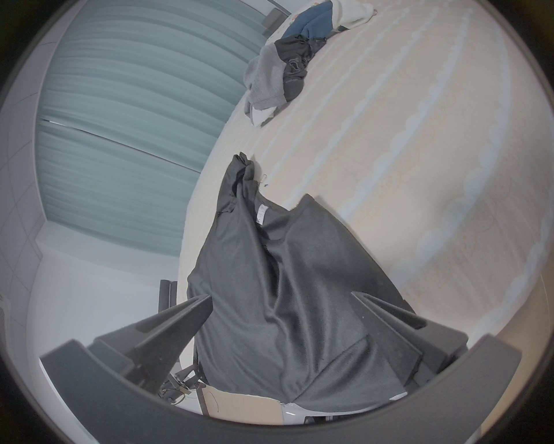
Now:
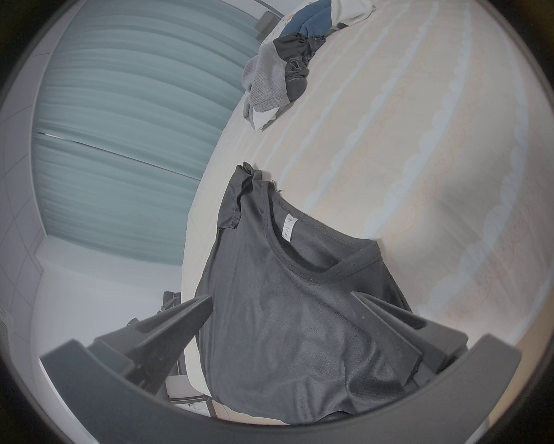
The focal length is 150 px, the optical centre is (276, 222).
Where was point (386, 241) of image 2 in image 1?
[353, 226]
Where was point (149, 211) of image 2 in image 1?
[149, 200]
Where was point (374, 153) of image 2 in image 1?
[351, 151]
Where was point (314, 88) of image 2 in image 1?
[309, 90]
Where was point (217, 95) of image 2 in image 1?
[221, 89]
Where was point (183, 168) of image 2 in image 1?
[184, 160]
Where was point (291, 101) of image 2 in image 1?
[288, 100]
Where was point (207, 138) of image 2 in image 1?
[209, 129]
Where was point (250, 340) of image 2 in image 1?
[237, 319]
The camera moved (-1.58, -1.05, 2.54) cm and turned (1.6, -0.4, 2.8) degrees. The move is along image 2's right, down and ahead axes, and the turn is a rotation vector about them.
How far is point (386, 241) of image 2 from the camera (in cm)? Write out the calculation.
Same point in image 1: (353, 226)
Lens distortion: too large to triangulate
Estimated depth ≈ 10.4 cm
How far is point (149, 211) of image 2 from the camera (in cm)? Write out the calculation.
Same point in image 1: (149, 200)
Lens distortion: too large to triangulate
Estimated depth ≈ 143.5 cm
